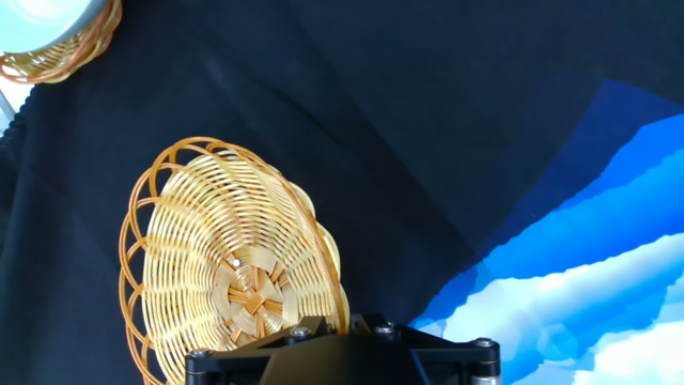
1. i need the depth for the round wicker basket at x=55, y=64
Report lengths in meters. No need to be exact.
Around 0.36m.
